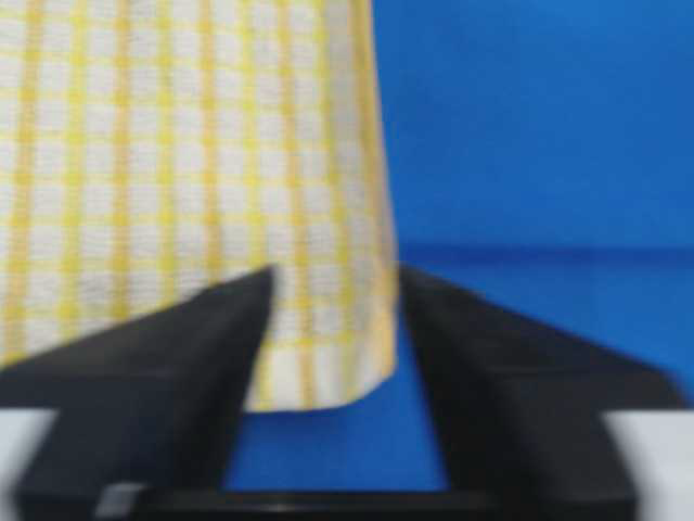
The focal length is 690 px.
How far are pixel (553, 225) and the towel seen at (326, 327) from each other? The distance from pixel (553, 225) to the towel seen at (326, 327) is 0.093 metres.
Which of pixel (388, 70) or pixel (50, 268) is the shorter distance from the camera? Depth-wise, of pixel (388, 70) and pixel (50, 268), the nearer is pixel (50, 268).
Kindly provide the distance between pixel (691, 67) and pixel (663, 83). Measured in 3D, the distance from pixel (691, 67) to pixel (663, 83) is 0.018 metres.
Could you tell me how far apart pixel (50, 268) and pixel (423, 348) really are? The distance of pixel (50, 268) from pixel (423, 348) is about 0.134 metres.
how far away is the towel seen at (326, 327) from the camera in this shot The distance from the camera to the towel seen at (326, 327) is 0.215 metres.
Depth of pixel (423, 348) from the viewer? From the viewpoint of this photo, pixel (423, 348) is 0.104 metres away.
depth of pixel (691, 67) The range from the camera to pixel (691, 67) is 0.285 metres.
Estimate the real-world distance between pixel (677, 216) and pixel (388, 70). Going straight from pixel (677, 216) to pixel (388, 70) covers 0.123 metres.
